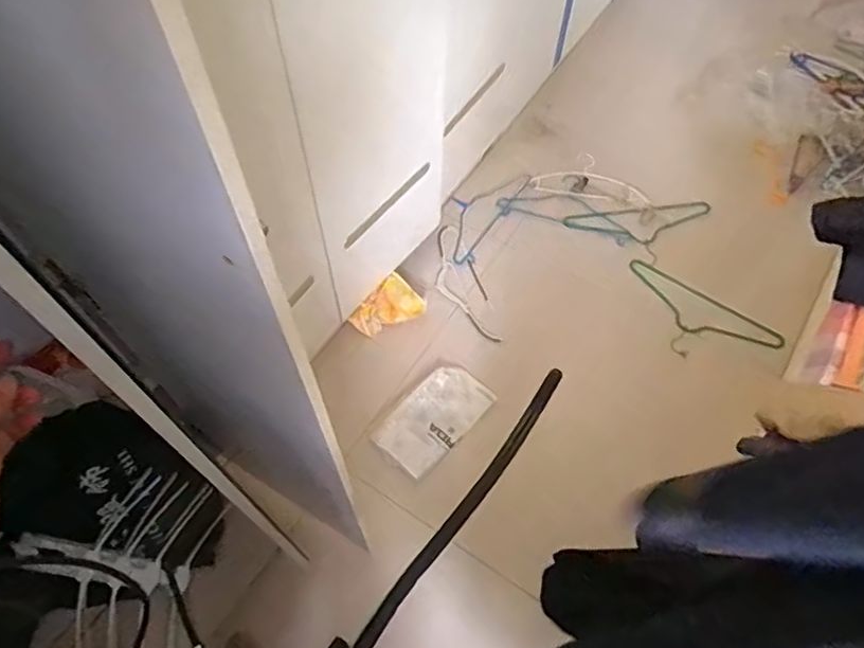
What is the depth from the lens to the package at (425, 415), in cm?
147.3
